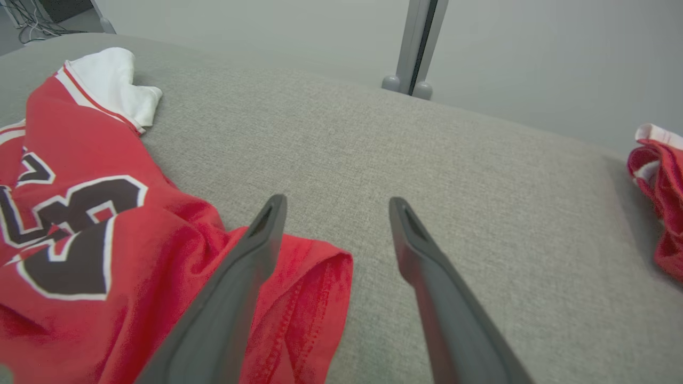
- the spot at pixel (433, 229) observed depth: 16.9 cm
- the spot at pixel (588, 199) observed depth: 19.6 cm
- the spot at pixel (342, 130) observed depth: 23.6 cm
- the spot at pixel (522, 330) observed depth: 13.3 cm
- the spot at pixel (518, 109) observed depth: 49.7 cm
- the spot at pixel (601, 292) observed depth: 14.7 cm
